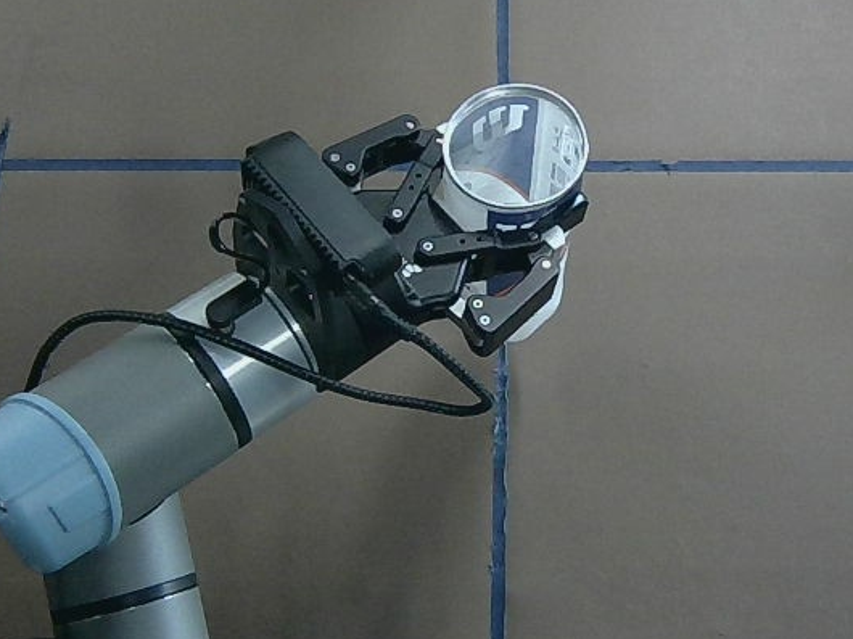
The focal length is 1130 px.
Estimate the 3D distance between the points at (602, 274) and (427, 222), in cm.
29.3
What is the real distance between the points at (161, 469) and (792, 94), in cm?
62.2
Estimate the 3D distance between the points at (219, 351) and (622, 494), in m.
0.377
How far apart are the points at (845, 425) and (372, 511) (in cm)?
34.8
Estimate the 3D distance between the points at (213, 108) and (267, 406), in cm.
45.5
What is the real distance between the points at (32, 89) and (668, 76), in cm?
52.2
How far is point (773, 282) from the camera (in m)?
0.863
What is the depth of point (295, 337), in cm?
53.0
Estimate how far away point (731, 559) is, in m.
0.788
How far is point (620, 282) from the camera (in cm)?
86.2
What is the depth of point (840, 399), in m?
0.830
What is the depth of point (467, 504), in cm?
79.9
